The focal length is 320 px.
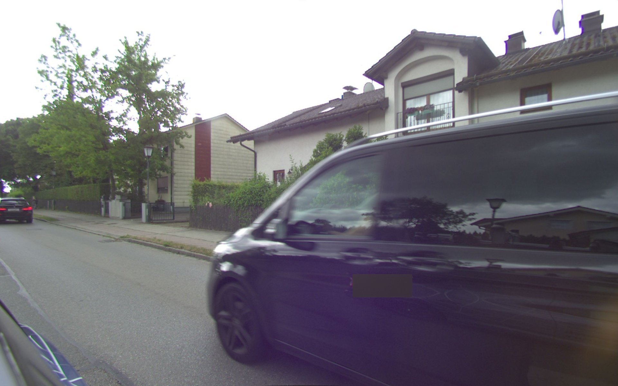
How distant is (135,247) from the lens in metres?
9.60

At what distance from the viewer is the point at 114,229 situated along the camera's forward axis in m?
15.2

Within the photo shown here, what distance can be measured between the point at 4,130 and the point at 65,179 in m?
22.1

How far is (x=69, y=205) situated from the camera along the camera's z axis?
29.7 metres

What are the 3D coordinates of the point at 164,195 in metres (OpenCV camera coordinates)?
(-11.57, 0.31, 26.69)

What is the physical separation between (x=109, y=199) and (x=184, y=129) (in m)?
7.96

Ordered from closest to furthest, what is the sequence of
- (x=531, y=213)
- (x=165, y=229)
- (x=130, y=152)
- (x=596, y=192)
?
1. (x=596, y=192)
2. (x=531, y=213)
3. (x=165, y=229)
4. (x=130, y=152)

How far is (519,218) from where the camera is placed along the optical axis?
169cm

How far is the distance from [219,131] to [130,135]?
7.88 meters

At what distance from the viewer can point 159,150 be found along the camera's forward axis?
22.8 m

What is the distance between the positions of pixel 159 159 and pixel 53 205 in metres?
20.4

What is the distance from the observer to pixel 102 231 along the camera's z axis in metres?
14.4

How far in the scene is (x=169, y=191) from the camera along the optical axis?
26167 mm

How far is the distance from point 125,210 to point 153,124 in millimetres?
5954

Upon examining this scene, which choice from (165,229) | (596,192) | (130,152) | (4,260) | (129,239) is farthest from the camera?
(130,152)

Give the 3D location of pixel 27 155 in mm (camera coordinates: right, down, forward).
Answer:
(-33861, -4313, 39297)

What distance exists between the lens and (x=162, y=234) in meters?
12.9

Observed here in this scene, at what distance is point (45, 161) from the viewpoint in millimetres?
39619

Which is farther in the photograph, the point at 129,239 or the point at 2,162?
the point at 2,162

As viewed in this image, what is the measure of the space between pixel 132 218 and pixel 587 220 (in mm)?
23605

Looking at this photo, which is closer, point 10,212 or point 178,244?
point 178,244

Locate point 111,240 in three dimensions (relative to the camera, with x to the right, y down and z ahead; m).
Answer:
(-6.87, 1.68, 11.44)

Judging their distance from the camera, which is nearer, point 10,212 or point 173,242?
point 173,242
